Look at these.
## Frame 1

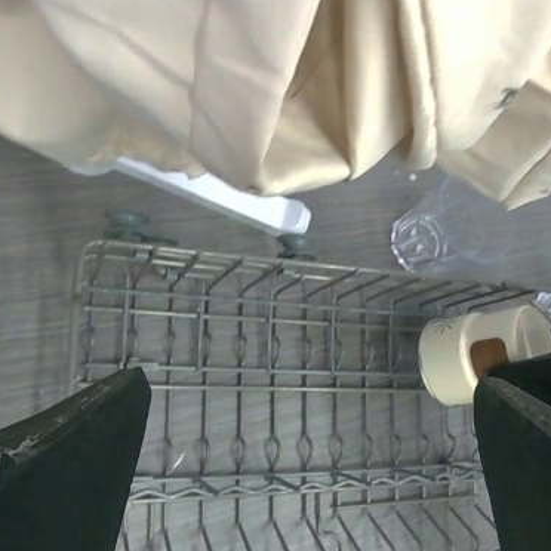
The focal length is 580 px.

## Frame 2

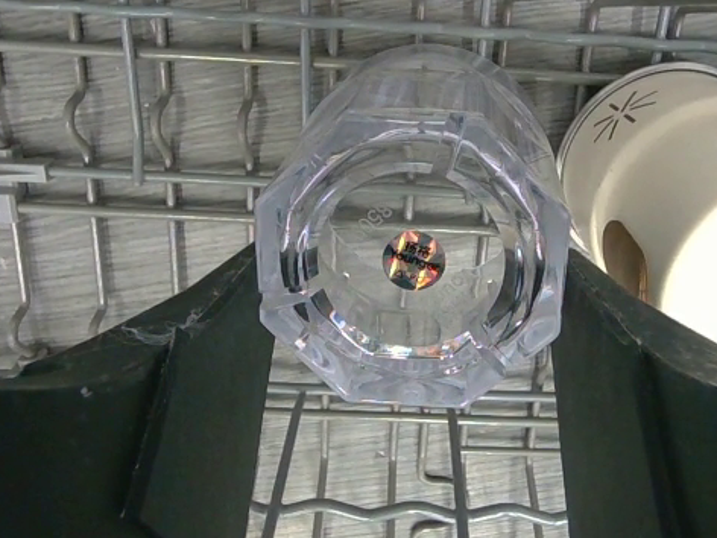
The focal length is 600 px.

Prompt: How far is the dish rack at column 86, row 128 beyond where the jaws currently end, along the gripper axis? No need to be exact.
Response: around 7 centimeters

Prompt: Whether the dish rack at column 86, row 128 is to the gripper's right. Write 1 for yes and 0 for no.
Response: 0

